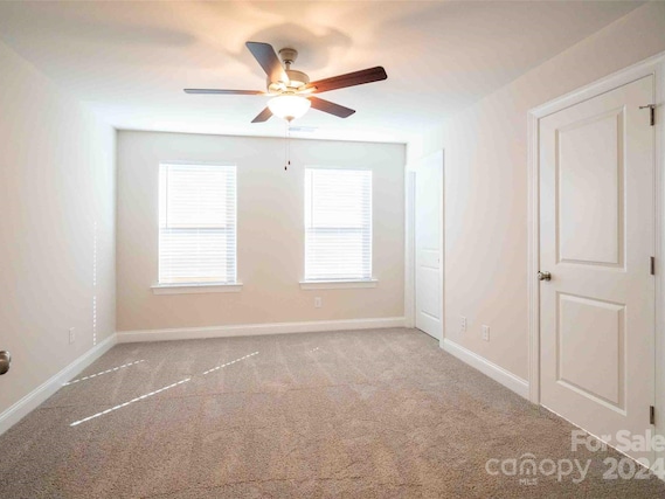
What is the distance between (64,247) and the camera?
2924mm

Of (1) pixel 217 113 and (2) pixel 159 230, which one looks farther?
(2) pixel 159 230

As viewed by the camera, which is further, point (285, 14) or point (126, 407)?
point (126, 407)

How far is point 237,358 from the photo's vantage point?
358 cm

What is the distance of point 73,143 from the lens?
3.03 m

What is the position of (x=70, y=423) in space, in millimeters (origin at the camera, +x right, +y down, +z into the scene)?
(-1733, 1151, 2271)

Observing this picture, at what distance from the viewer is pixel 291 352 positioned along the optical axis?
3.78 m

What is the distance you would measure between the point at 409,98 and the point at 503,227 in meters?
1.41

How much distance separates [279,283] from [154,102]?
2.42 m

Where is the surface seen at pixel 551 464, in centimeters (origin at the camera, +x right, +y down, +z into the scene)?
(118, 117, 198)

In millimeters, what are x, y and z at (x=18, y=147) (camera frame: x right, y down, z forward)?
(-2130, -688, 2311)

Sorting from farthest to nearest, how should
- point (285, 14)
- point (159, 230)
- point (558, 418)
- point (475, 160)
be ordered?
point (159, 230) → point (475, 160) → point (558, 418) → point (285, 14)

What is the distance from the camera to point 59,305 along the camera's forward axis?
9.31 ft

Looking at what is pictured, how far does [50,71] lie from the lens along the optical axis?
2.57 meters

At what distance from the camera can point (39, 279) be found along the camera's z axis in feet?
8.39

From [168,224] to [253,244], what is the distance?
1.02 meters

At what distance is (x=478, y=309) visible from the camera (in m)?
3.38

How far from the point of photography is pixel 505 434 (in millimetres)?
2257

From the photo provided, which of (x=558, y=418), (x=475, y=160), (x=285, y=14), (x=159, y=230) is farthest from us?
(x=159, y=230)

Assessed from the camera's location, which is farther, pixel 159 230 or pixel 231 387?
pixel 159 230

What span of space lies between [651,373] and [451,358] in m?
1.86

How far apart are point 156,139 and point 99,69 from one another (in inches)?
62.4

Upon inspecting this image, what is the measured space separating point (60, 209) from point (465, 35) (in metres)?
3.29
